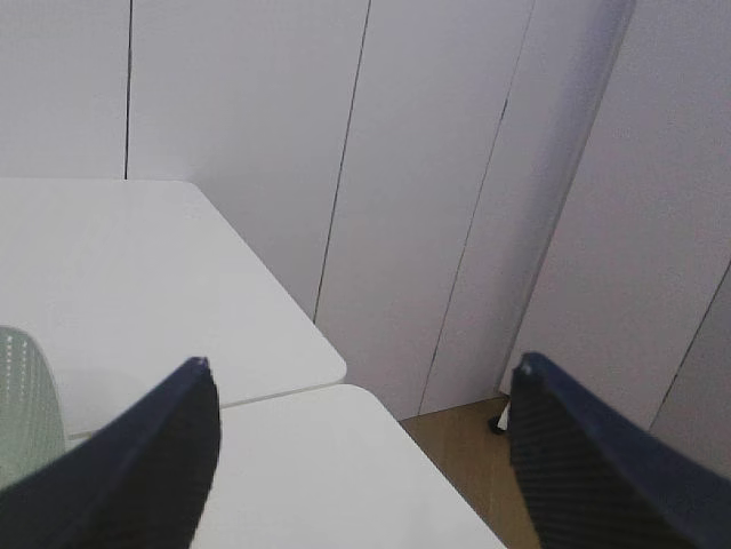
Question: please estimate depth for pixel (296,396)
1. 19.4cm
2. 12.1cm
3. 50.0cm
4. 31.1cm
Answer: 3

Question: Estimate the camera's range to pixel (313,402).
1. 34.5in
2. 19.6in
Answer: 2

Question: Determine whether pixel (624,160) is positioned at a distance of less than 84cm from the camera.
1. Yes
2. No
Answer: 2

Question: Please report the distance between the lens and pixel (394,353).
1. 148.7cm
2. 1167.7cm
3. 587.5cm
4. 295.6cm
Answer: 1

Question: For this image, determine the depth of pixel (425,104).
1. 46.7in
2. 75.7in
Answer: 1

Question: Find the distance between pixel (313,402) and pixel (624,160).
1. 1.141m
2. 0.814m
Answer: 1

